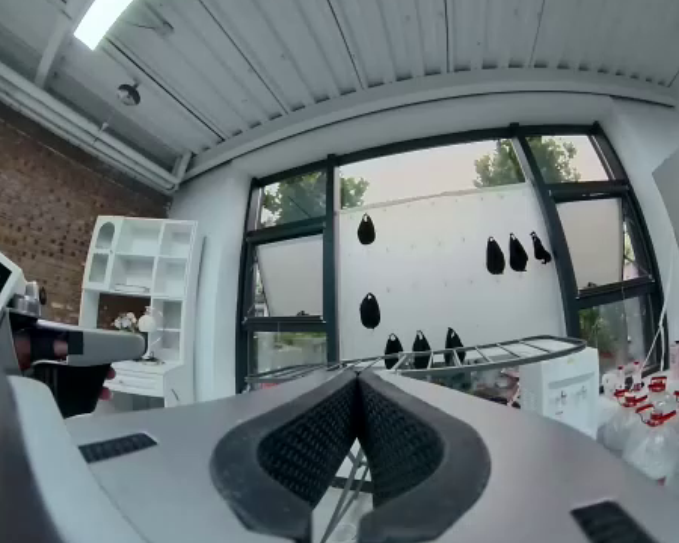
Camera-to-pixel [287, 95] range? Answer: Approximately 1.64 meters.
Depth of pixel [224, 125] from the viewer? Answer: Approximately 1.91 meters.
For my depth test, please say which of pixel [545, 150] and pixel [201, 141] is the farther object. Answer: Pixel [201, 141].
